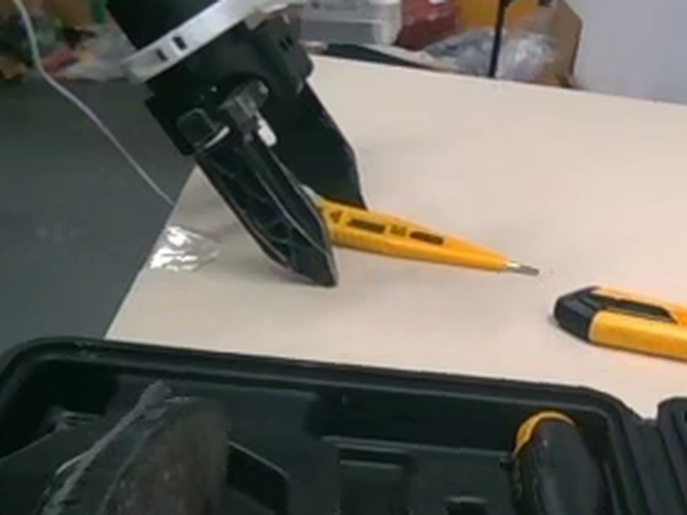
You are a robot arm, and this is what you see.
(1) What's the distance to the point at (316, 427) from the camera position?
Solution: approximately 296 mm
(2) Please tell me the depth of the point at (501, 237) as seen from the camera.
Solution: approximately 474 mm
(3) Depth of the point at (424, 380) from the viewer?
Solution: approximately 301 mm
